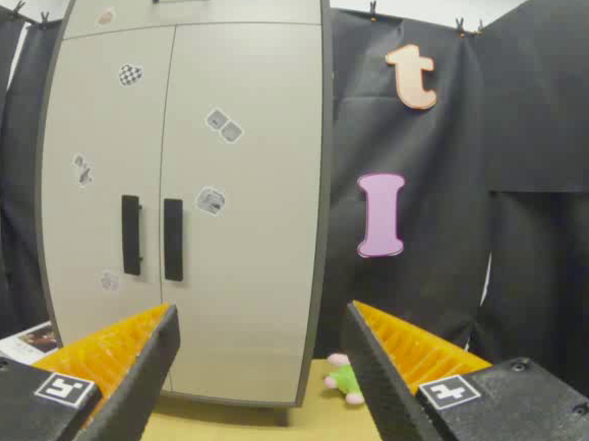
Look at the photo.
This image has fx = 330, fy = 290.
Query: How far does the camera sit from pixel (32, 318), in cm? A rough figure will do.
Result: It's about 99 cm away.
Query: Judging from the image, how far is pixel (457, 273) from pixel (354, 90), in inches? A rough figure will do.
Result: That's roughly 30 in.
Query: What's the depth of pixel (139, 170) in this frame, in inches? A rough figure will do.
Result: It's 18 in away.
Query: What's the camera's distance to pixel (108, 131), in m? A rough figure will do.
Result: I'd estimate 0.44 m.
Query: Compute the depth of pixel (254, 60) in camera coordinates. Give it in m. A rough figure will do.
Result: 0.43 m or so.
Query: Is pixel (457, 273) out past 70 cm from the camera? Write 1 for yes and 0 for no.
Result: 1
